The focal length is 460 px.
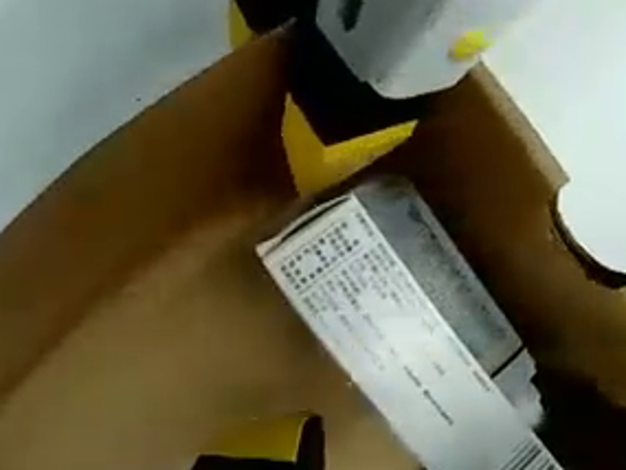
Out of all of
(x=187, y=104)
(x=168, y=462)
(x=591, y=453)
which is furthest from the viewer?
(x=168, y=462)

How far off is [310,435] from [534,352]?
0.301 feet

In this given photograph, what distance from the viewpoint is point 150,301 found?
0.544ft

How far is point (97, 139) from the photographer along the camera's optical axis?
0.175 meters

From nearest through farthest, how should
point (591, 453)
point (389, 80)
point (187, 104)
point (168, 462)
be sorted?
1. point (389, 80)
2. point (187, 104)
3. point (591, 453)
4. point (168, 462)

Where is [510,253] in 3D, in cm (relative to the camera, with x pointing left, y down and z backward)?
(-5.6, 0.6, -12.3)

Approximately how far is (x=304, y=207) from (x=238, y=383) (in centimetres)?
7.0

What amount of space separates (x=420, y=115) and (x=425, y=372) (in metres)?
0.064

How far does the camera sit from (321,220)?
111 mm

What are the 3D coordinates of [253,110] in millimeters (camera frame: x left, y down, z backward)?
(16, -30, -113)

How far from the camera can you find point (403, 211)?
14.8cm

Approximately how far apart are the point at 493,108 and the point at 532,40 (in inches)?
5.53

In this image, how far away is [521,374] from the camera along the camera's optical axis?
147mm

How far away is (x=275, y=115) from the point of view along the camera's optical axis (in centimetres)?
12.3

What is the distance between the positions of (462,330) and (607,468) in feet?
0.227

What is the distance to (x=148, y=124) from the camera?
0.293ft

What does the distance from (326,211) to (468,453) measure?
0.072 metres

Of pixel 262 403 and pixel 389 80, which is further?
pixel 262 403

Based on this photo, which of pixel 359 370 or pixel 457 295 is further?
pixel 457 295

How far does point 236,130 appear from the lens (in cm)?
11.9

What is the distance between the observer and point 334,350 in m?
0.107

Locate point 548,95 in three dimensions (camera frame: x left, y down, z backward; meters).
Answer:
(-0.108, -0.067, -0.192)
